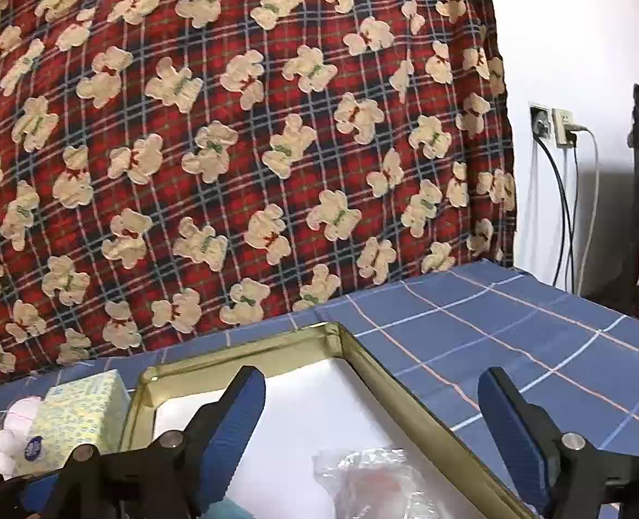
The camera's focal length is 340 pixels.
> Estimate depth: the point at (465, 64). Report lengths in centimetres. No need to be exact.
The camera is 46 cm from the point at (465, 64).
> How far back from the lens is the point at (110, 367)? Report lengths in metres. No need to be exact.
Around 0.37 m.
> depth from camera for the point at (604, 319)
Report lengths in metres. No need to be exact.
The camera is 0.29 m from the point at (604, 319).
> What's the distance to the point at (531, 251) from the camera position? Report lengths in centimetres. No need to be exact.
Somewhere near 62 cm.
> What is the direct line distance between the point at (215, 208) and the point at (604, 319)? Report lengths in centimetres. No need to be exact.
roughly 50 cm
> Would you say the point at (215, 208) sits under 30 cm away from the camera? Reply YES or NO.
NO
